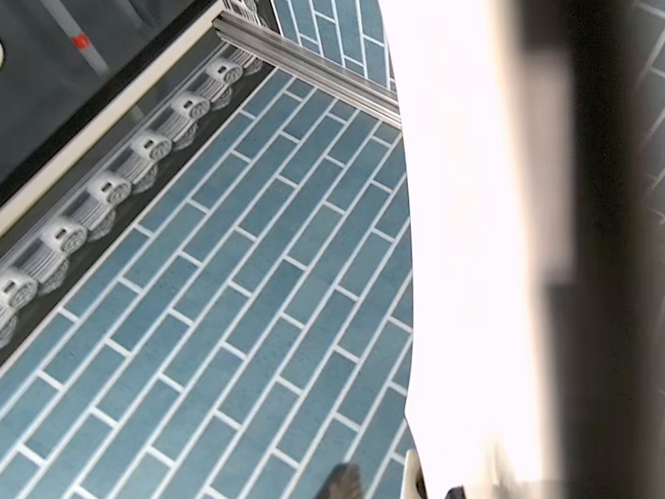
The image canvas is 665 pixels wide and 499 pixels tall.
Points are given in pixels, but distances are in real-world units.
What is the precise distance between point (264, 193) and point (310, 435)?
1.060 feet

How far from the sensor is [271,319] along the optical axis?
708 millimetres

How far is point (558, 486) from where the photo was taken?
0.096 metres

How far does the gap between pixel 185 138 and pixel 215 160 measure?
2.59 inches

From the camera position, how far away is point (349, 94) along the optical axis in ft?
2.681

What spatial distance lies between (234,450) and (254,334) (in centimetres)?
12.6

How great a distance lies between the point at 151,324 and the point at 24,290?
17.6cm

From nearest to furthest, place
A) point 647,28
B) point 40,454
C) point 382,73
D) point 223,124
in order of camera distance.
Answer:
point 647,28 → point 40,454 → point 382,73 → point 223,124

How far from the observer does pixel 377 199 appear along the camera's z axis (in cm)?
75.3

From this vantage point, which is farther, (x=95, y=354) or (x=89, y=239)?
(x=89, y=239)

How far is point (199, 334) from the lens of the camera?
715 millimetres

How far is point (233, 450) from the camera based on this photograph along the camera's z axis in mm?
655

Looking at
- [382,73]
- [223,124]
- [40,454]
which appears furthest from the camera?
[223,124]

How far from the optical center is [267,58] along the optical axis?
0.874m

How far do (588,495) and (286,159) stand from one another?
0.749 meters

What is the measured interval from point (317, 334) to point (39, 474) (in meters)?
0.324

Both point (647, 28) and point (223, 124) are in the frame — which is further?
point (223, 124)

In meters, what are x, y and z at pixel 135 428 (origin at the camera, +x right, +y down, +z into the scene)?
(-0.215, 0.191, 0.682)

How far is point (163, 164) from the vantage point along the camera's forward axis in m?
0.828

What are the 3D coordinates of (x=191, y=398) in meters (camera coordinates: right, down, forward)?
(-0.157, 0.165, 0.685)

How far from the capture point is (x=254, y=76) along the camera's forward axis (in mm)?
874

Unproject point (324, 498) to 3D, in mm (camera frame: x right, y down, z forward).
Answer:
(0, 38, 89)

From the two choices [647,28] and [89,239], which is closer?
[647,28]
